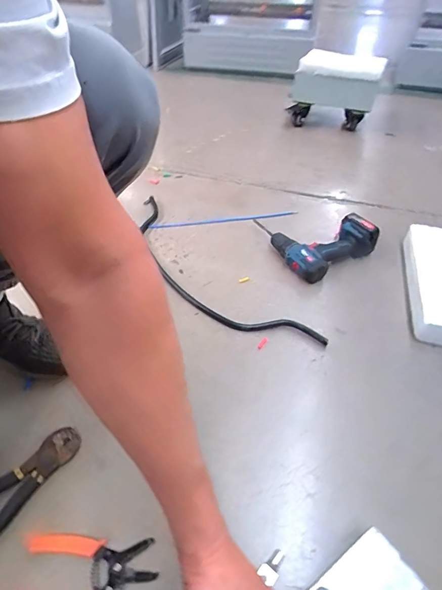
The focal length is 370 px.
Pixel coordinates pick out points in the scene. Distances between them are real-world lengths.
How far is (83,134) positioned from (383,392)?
2.157 ft

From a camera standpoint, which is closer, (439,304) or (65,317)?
(65,317)

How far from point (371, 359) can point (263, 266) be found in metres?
0.302

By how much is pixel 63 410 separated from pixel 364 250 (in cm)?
68.6

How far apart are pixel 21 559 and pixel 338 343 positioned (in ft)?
1.910

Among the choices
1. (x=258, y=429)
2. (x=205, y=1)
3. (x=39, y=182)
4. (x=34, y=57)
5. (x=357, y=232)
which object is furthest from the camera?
(x=205, y=1)

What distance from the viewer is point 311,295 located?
0.778m

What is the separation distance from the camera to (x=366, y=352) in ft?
2.297

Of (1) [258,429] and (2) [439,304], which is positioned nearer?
(1) [258,429]

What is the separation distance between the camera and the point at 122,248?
25.8 centimetres

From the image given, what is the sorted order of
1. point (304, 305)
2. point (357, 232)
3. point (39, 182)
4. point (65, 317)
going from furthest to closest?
point (357, 232) → point (304, 305) → point (65, 317) → point (39, 182)

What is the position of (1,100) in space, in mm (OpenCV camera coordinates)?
(-112, -99, 189)

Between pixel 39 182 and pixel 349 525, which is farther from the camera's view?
pixel 349 525

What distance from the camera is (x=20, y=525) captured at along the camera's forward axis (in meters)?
0.463

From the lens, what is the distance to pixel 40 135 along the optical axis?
0.213 meters

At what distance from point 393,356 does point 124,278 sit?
0.604 m

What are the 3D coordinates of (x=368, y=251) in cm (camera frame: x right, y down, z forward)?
(33.4, -9.9, 83.5)

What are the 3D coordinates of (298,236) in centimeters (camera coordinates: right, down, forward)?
(20.3, -15.4, 96.9)

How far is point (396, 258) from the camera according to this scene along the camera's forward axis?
854 millimetres

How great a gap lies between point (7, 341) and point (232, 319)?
376mm

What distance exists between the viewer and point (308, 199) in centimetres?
108.0

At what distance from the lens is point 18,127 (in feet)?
0.665

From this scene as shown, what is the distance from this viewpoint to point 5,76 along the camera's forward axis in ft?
0.599
